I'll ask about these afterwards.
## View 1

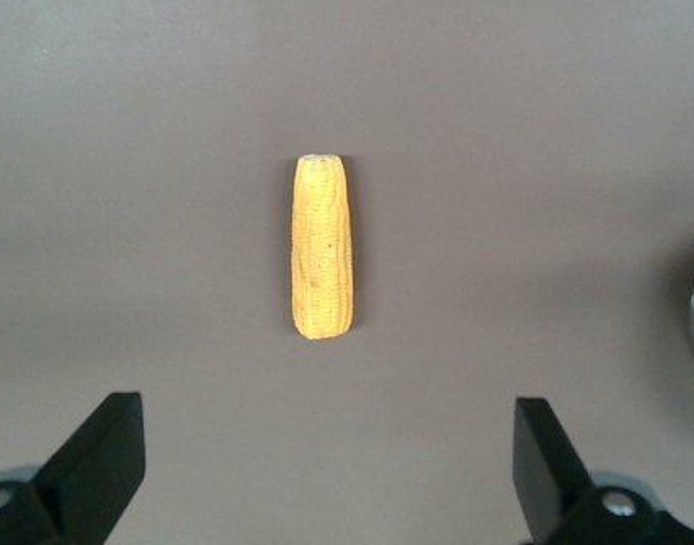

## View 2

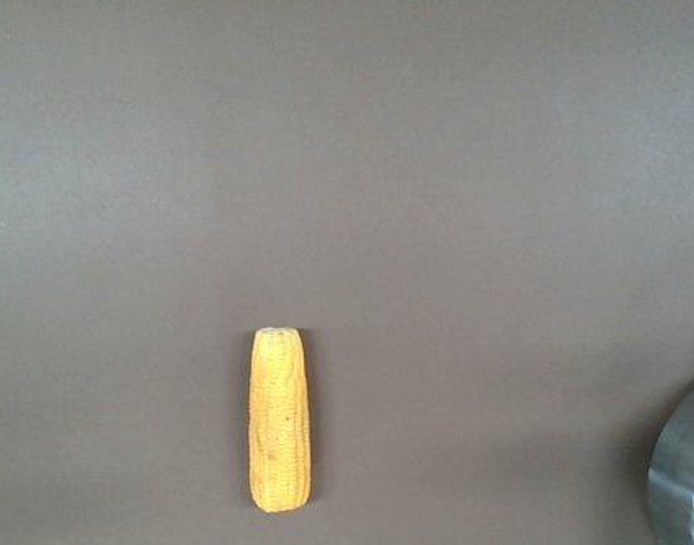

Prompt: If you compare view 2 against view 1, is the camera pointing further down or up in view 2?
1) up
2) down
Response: 1)

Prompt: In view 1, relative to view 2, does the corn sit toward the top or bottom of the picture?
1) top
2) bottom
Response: 1)

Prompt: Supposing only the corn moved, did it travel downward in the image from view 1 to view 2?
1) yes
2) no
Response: 1)

